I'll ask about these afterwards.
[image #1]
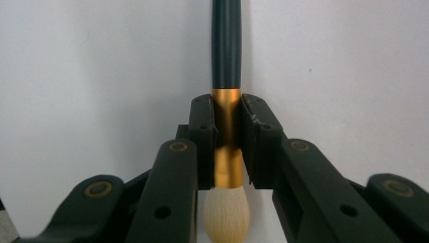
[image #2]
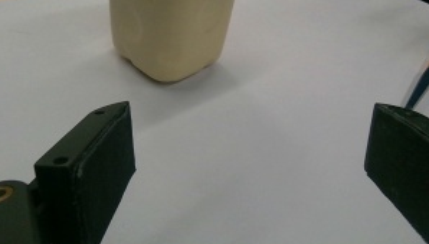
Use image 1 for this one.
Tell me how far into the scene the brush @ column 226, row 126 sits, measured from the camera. 9.0 cm
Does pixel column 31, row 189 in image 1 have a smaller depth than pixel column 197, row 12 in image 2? yes
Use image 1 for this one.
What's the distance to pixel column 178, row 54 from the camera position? 10.4 cm
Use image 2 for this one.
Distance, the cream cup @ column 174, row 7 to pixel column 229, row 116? 9.5 cm
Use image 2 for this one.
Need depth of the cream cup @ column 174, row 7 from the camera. 21.5 cm
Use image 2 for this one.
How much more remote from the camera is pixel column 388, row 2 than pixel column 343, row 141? 25.9 cm
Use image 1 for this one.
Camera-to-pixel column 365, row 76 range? 9.8 cm
